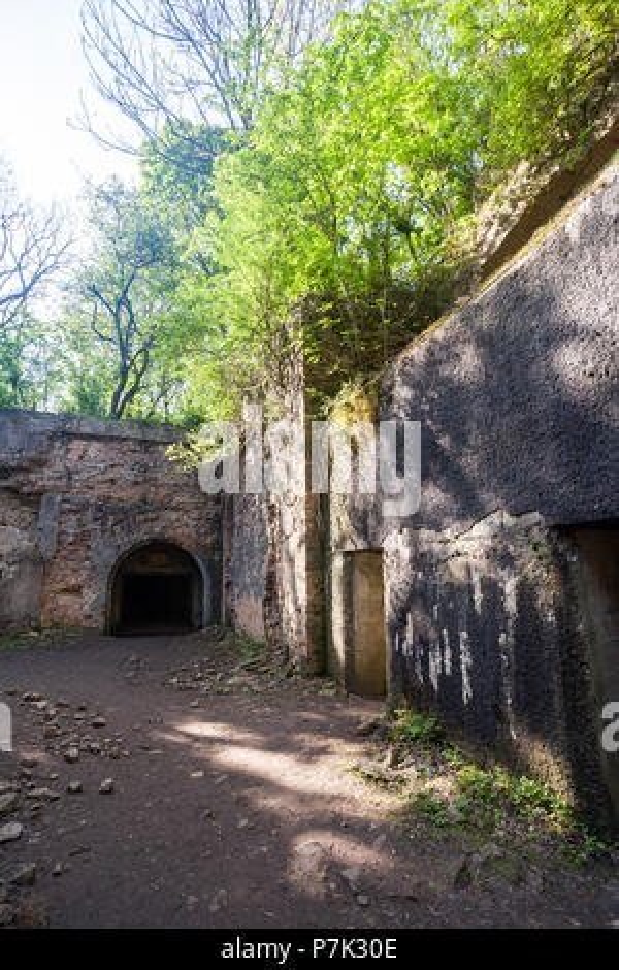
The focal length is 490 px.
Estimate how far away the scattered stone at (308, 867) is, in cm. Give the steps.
Endpoints: (308, 838), (308, 890)
Physical size ≈ 23.5 cm
Size in pixels = 890 − 838 = 52 px
Distance = focal length × physical size / size in pixels = 490 × 23.5 / 52 = 221.4 cm
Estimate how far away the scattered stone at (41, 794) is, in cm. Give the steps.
Endpoints: (27, 794), (59, 794)
Physical size ≈ 18.6 cm
Size in pixels = 59 − 27 = 32 px
Distance = focal length × physical size / size in pixels = 490 × 18.6 / 32 = 284.8 cm
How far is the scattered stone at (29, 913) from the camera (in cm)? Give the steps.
Endpoints: (14, 918), (48, 918)
Physical size ≈ 13.0 cm
Size in pixels = 48 − 14 = 34 px
Distance = focal length × physical size / size in pixels = 490 × 13.0 / 34 = 187.4 cm
